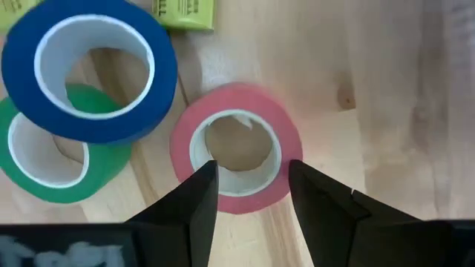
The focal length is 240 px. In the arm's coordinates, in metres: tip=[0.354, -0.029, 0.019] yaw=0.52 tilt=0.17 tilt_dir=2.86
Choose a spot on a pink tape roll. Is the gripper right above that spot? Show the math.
Pink tape roll: at (236, 151)
Where the gripper would land: (261, 154)
Offset right in the picture ≈ -0.014 m
Offset up in the picture ≈ 0.001 m
Picture right, in the arm's axes = (cos(yaw), sin(yaw)) = (cos(0.52), sin(0.52)) = (0.868, 0.497)
Picture up, in the arm's axes = (-sin(yaw), cos(yaw)) = (-0.497, 0.868)
Move = offset right * picture right + offset up * picture up = -0.014 * (0.868, 0.497) + 0.001 * (-0.497, 0.868) = (-0.013, -0.006) m
Goal = tip + move = (0.354, -0.029) + (-0.013, -0.006) = (0.341, -0.035) m
Distance to move = sqrt((-0.013)^2 + (-0.006)^2) = 0.014 m
Lined up (within 0.02 m)? 0.014 < 0.02, so yes
